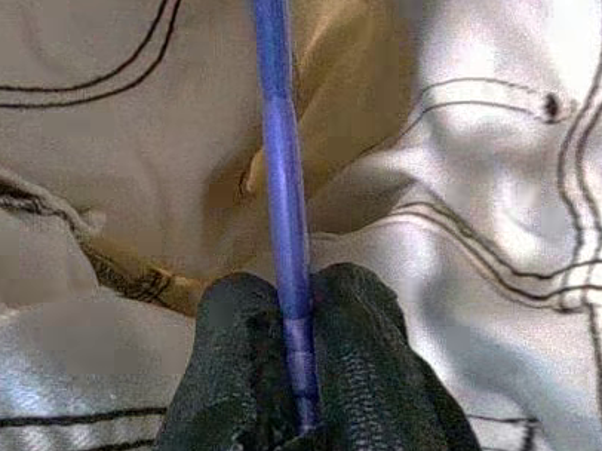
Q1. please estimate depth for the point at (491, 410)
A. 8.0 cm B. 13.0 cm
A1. B

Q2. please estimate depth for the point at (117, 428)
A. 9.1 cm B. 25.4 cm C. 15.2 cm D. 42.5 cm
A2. A

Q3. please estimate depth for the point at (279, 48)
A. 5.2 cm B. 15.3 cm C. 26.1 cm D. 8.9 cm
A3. D

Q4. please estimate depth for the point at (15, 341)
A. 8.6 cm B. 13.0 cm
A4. A

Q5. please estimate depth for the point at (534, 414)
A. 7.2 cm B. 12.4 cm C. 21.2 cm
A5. B

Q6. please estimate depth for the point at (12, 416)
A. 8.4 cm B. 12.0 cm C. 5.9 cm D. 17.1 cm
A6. A

